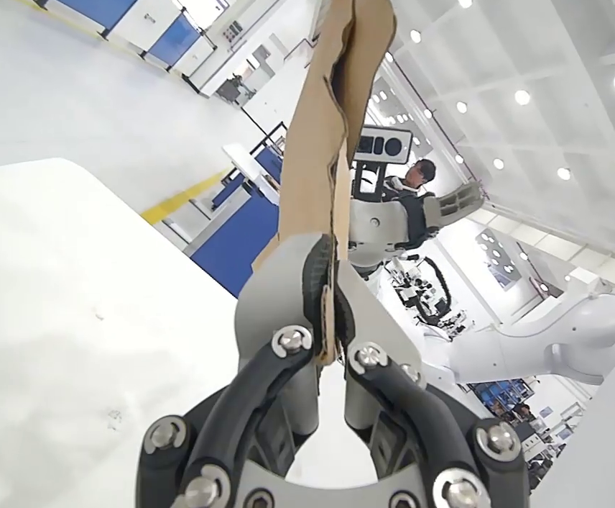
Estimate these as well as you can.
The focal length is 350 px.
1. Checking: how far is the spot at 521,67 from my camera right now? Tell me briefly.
4.03m or so.
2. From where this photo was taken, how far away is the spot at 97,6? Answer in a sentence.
It's roughly 4.13m from the lens.
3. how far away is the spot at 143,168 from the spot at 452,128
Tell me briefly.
Around 5.78m, point to point.
